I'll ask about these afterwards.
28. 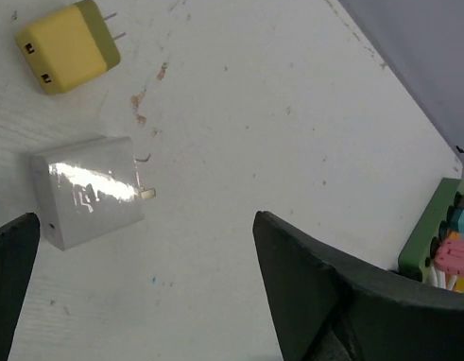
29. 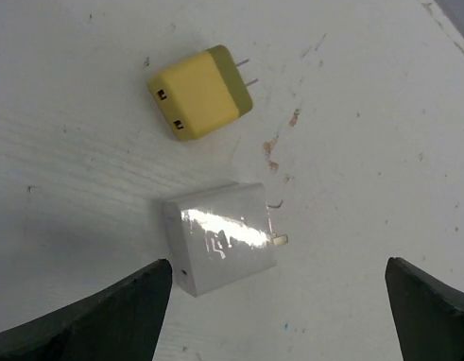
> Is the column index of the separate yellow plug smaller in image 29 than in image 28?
no
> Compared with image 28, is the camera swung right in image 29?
no
